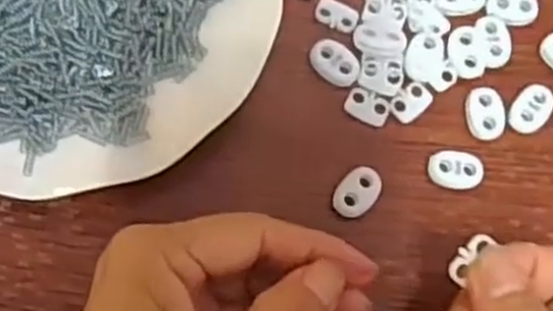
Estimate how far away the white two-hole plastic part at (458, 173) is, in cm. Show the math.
Edge pixels: (427, 170), (484, 170)
Actual span ≈ 2.4 cm
Apparent span = 484 - 427 = 57 px
Focal length ≈ 740 px
Depth = focal length × actual span / apparent span = 740 × 2.4 / 57 = 31.2 cm
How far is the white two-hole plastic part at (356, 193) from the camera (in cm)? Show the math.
Edge pixels: (377, 172), (336, 214)
Actual span ≈ 2.4 cm
Apparent span = √((377 - 336)² + (214 - 172)²) = 59 px
Depth = focal length × actual span / apparent span = 740 × 2.4 / 59 = 30.1 cm
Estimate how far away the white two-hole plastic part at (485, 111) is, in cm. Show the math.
Edge pixels: (485, 86), (485, 141)
Actual span ≈ 2.3 cm
Apparent span = 141 - 86 = 55 px
Depth = focal length × actual span / apparent span = 740 × 2.3 / 55 = 30.9 cm
